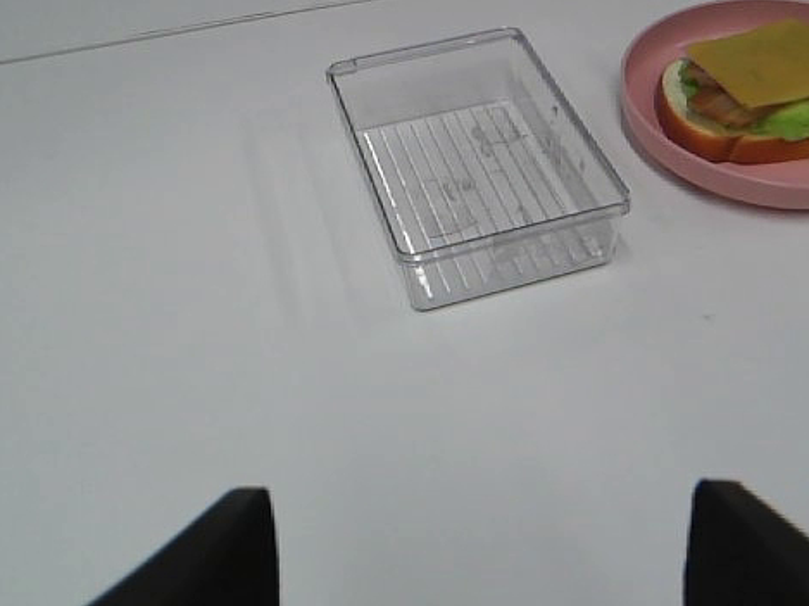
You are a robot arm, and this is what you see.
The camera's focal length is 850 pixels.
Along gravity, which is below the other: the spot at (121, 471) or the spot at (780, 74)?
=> The spot at (121, 471).
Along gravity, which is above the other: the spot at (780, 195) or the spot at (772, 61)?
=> The spot at (772, 61).
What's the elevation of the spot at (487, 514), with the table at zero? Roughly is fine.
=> Approximately 0 inches.
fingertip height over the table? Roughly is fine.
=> Approximately 10 inches.
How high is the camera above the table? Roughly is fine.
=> Approximately 14 inches.
